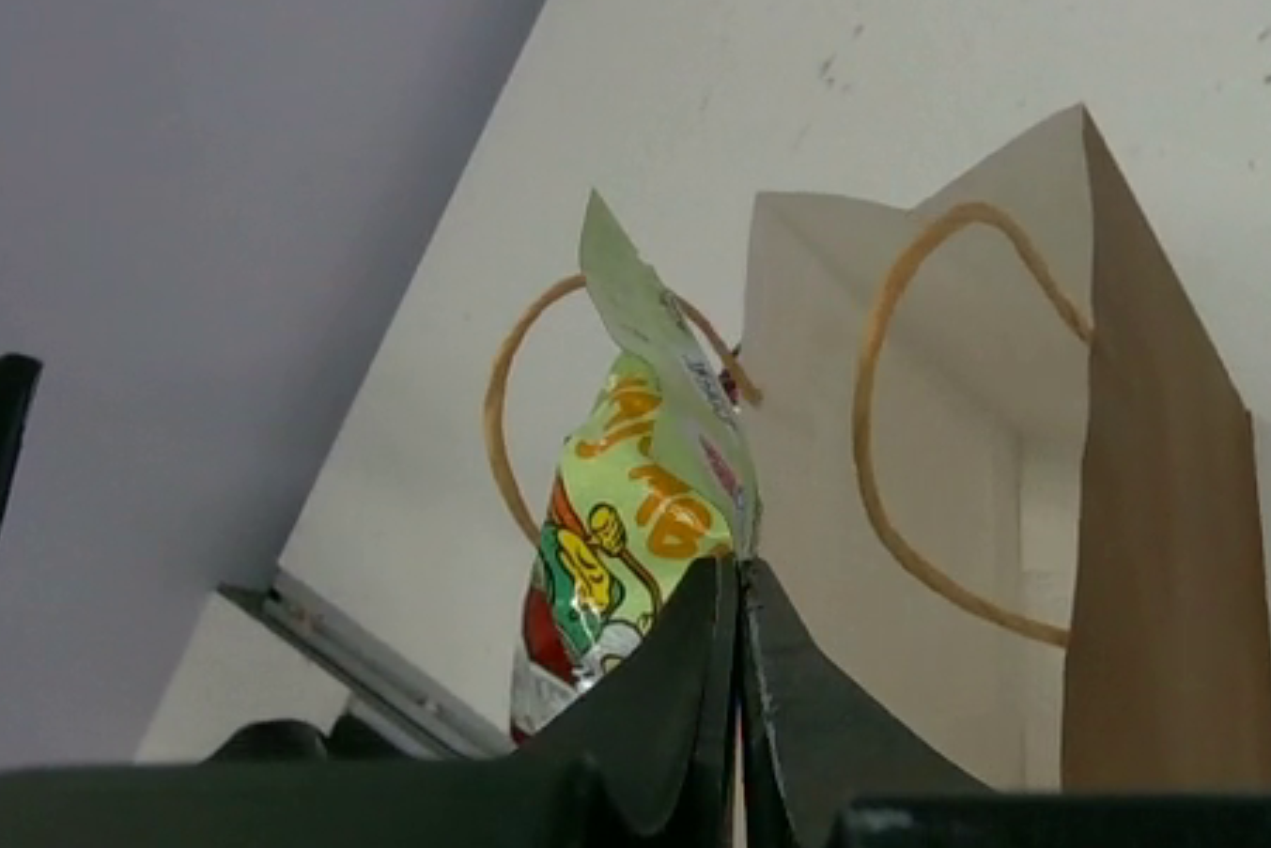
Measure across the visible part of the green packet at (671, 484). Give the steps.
Physical size: about 3.1 cm
Edges: (560, 467), (757, 498)
Size in pixels = sqrt((757 - 560)^2 + (498 - 467)^2) = 199 px
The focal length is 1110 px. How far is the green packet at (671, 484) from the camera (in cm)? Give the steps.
Distance = focal length * physical size / size in pixels = 1110 * 3.1 / 199 = 17.3 cm
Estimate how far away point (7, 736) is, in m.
0.78
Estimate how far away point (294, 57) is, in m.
0.80
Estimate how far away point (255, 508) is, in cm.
88.0
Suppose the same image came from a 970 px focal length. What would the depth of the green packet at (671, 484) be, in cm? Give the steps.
Distance = focal length * physical size / size in pixels = 970 * 3.1 / 199 = 15.1 cm
